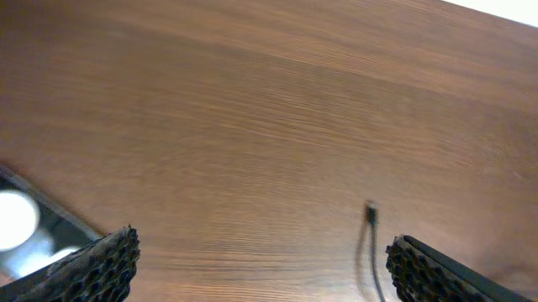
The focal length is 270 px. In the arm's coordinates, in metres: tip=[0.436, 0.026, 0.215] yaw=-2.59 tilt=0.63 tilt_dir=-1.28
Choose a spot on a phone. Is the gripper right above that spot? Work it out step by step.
Phone: at (44, 233)
Where the gripper would land: (231, 208)
Error right in the image ≈ -0.186 m
Error up in the image ≈ -0.025 m
Image right, in the arm's axes = (cos(yaw), sin(yaw)) = (cos(-2.59), sin(-2.59)) = (-0.852, -0.524)
Image up, in the arm's axes = (-sin(yaw), cos(yaw)) = (0.524, -0.852)
Move = error right · image right + error up · image up = -0.186 · (-0.852, -0.524) + (-0.025) · (0.524, -0.852) = (0.145, 0.119) m
Target = tip + move = (0.436, 0.026) + (0.145, 0.119) = (0.581, 0.145) m
Distance to move = √(0.145² + 0.119²) = 0.188 m
Lined up (within 0.02 m)? 0.188 ≥ 0.02, so no
